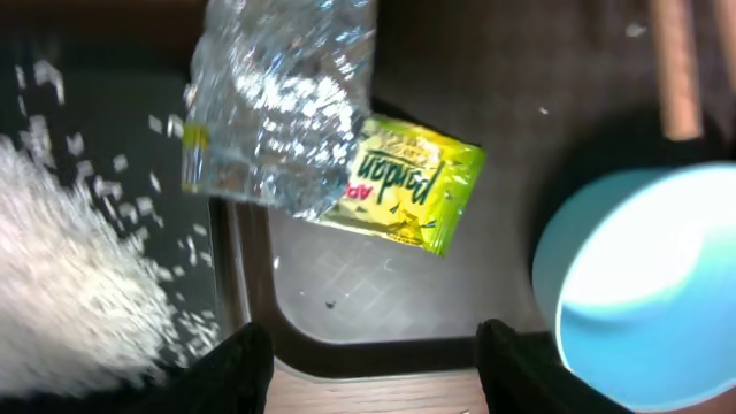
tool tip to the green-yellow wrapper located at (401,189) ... 3.7 in
